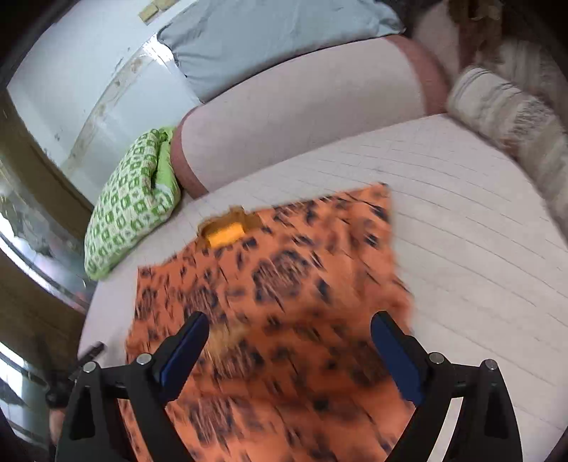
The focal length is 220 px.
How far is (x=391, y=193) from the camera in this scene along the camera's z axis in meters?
0.301

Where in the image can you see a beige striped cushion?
(508,117)

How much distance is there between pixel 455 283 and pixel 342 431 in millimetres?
194

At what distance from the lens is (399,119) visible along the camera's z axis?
0.407 meters

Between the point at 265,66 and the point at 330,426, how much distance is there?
72.1cm

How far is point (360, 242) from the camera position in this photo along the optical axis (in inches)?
9.51

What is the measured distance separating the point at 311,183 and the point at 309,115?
0.630 ft

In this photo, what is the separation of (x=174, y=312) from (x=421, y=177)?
45.1cm

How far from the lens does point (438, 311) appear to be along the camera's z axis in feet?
0.601

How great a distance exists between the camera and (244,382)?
0.206 m

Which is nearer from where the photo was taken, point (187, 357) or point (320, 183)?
point (187, 357)

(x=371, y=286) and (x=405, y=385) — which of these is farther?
(x=371, y=286)

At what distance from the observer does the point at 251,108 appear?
18.35 inches

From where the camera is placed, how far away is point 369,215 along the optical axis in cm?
25.9

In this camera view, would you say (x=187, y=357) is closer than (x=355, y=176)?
Yes

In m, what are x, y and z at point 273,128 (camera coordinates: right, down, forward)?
(-0.032, -0.294, 0.479)

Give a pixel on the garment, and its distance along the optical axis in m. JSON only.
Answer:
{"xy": [284, 302], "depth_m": 0.238}

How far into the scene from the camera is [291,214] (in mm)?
315

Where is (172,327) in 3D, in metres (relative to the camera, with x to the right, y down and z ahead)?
(-0.174, 0.123, 0.287)
